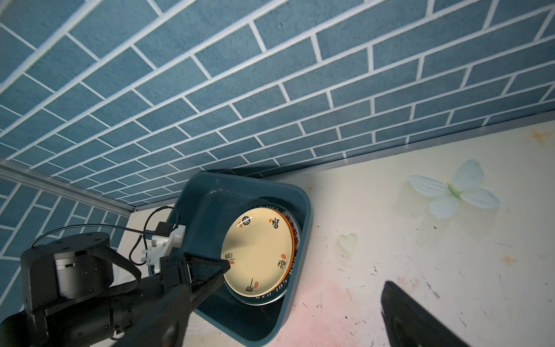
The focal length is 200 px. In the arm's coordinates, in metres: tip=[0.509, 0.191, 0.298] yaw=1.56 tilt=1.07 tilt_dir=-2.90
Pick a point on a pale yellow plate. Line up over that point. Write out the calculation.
Pale yellow plate: pixel (259, 245)
Where the gripper would land: (353, 305)
Gap right in the image ≈ -0.159 m
Gap up in the image ≈ 0.095 m
Image right, in the arm's axes = (cos(yaw), sin(yaw)) = (cos(1.56), sin(1.56)) = (0.011, 1.000)
Image up, in the arm's axes = (-sin(yaw), cos(yaw)) = (-1.000, 0.011)
Move = gap right × image right + gap up × image up = -0.159 × (0.011, 1.000) + 0.095 × (-1.000, 0.011) = (-0.097, -0.158) m
Goal = tip + move = (0.509, 0.191) + (-0.097, -0.158) = (0.412, 0.033) m
Distance to move = √((-0.097)² + (-0.158)²) = 0.185 m
Lined up before moving (within 0.02 m)? 0.185 ≥ 0.02, so no
